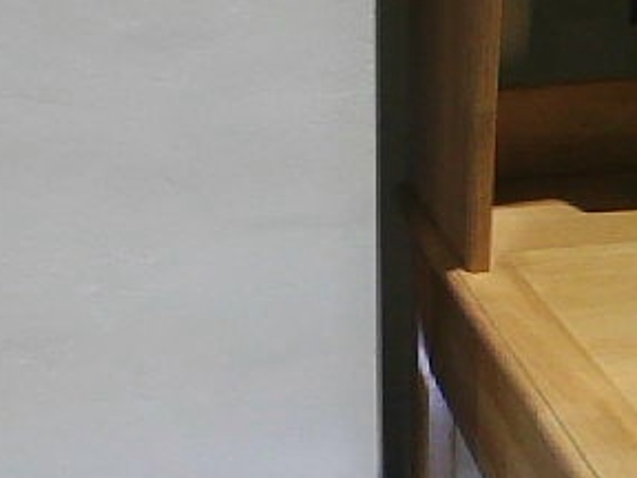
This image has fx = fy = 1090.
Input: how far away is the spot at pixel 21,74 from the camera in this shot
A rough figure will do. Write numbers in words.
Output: seven hundred nine millimetres
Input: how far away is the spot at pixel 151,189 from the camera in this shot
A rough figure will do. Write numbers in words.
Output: seven hundred forty-four millimetres
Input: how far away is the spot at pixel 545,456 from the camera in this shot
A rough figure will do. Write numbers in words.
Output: five hundred ninety-four millimetres
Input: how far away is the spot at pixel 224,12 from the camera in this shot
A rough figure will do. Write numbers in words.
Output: seven hundred thirteen millimetres
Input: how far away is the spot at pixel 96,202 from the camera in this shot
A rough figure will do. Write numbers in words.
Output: seven hundred forty-two millimetres
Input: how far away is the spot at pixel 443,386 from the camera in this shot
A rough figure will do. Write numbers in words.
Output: eight hundred fifty-four millimetres
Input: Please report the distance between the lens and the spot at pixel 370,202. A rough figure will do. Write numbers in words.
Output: seven hundred sixty-one millimetres
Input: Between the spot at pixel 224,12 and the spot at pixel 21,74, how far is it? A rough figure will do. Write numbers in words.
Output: one hundred thirty-nine millimetres
